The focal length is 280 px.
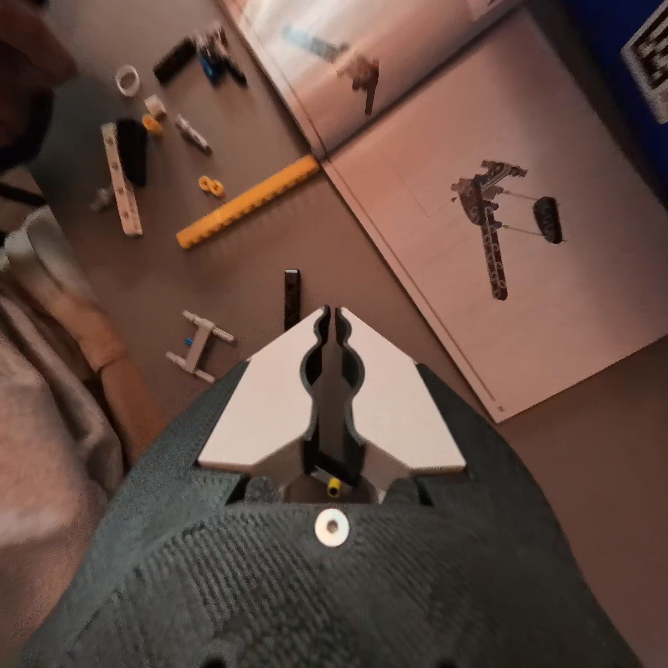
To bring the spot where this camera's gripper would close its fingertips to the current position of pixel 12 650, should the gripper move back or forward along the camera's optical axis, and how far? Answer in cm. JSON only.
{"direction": "forward", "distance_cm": 4.4}

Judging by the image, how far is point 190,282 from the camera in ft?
0.628

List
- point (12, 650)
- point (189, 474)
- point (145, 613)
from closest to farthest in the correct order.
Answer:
point (145, 613) → point (189, 474) → point (12, 650)

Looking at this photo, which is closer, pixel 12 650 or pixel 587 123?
pixel 587 123

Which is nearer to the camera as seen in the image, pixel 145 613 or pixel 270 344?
pixel 145 613

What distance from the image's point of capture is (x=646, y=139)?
0.455 feet

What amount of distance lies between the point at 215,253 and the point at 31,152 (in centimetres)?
12.2

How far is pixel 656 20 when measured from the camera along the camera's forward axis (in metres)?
0.113

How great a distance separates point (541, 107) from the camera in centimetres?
14.7

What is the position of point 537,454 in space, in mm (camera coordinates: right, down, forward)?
(120, 71, 165)

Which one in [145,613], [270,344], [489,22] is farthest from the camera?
[489,22]

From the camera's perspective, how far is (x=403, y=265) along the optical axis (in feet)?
0.541

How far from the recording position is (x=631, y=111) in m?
0.139

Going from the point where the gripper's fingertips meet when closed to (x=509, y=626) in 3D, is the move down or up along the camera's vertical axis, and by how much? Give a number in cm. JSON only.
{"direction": "down", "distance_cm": 5.6}

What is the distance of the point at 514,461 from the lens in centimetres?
6.5

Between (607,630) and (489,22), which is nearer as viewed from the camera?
(607,630)

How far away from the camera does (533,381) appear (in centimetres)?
15.9

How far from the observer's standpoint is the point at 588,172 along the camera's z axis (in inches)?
5.74

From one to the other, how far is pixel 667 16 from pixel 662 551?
0.259 m

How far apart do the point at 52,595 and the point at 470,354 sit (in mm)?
320

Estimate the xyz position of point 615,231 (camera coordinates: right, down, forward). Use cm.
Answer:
(14.7, -5.3, 14.6)

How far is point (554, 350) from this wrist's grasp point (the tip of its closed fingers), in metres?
0.125

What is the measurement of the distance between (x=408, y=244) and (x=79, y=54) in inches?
10.11

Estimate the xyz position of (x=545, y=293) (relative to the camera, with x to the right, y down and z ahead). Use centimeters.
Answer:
(11.6, -2.2, 15.4)

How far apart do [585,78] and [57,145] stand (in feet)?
1.081

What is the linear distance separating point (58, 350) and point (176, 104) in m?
0.210

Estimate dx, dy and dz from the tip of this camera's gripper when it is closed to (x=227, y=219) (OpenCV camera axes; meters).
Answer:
(-0.067, -0.058, 0.023)
